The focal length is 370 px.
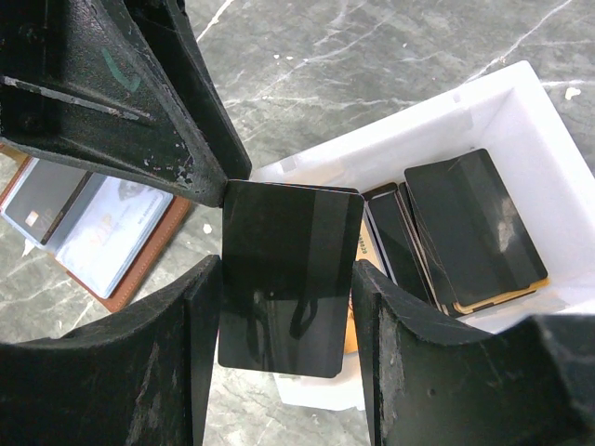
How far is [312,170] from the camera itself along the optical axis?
0.603ft

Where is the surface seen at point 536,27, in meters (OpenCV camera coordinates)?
(0.161, -0.134, 0.250)

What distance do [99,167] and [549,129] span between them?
19.0 cm

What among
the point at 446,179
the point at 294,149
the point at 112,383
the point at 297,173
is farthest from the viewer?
the point at 294,149

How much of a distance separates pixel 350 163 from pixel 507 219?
0.10 m

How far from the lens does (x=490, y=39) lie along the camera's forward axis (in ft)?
0.84

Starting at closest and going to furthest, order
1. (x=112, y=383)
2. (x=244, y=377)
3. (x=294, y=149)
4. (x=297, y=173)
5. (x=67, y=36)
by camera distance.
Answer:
(x=112, y=383) → (x=67, y=36) → (x=297, y=173) → (x=244, y=377) → (x=294, y=149)

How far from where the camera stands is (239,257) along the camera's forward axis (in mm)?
146

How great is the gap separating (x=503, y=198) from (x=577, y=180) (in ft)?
0.20

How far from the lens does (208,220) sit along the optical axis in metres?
0.27

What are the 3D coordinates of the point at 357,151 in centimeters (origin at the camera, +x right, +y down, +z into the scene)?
(2.6, -3.4, 18.1)

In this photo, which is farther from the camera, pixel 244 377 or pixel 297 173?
pixel 244 377

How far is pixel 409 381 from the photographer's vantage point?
7.2cm

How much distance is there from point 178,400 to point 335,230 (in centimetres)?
8.0

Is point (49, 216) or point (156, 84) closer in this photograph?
point (156, 84)

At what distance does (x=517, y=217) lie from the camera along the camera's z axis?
0.704 feet

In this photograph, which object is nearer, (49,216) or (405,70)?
(405,70)

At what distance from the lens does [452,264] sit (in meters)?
0.21

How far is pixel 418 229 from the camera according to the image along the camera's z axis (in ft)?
0.72

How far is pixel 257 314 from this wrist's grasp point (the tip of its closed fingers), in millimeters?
27

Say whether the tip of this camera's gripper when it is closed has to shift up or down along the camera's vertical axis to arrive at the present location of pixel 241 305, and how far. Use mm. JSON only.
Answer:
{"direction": "down", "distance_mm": 18}

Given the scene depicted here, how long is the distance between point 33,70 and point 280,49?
0.20 m

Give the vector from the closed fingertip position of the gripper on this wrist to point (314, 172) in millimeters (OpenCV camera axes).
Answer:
(8, -41, 37)

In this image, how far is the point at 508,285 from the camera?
0.21m

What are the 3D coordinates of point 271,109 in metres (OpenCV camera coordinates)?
(-0.026, -0.085, 0.280)

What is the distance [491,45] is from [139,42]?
0.779 feet

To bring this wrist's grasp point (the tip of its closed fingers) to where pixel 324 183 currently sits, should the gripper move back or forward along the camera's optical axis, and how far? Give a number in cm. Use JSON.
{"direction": "forward", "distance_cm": 5.6}
